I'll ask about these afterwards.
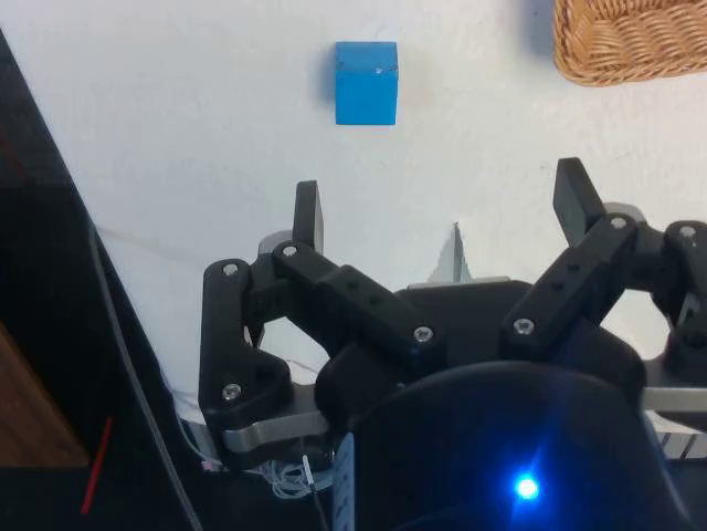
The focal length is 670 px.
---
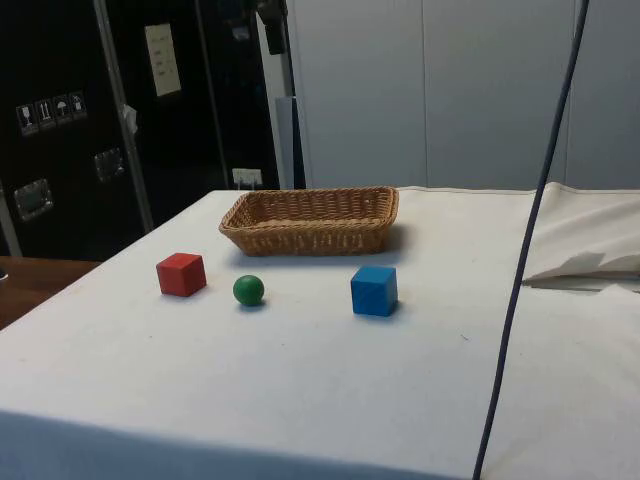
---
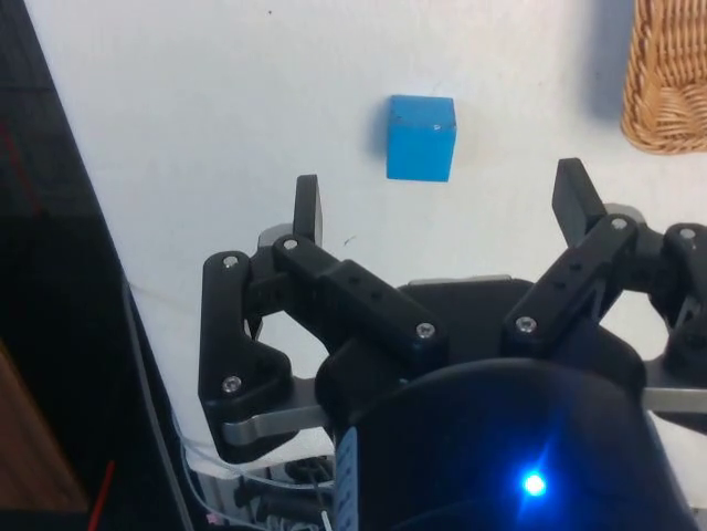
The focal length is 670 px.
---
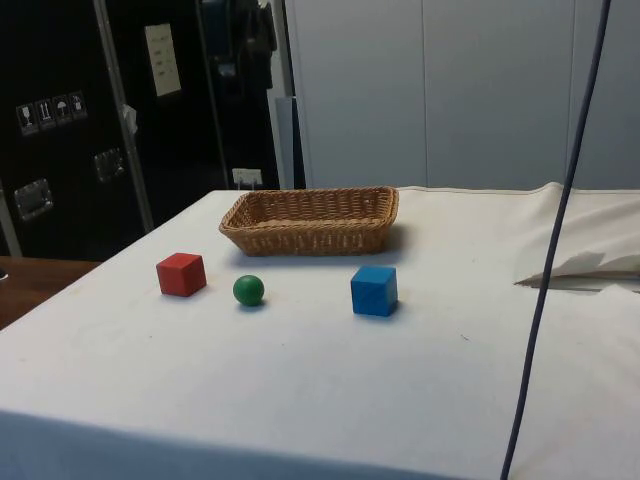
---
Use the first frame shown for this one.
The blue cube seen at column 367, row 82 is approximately 49 millimetres in width.
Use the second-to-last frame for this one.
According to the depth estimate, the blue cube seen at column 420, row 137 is 510 millimetres from the camera.
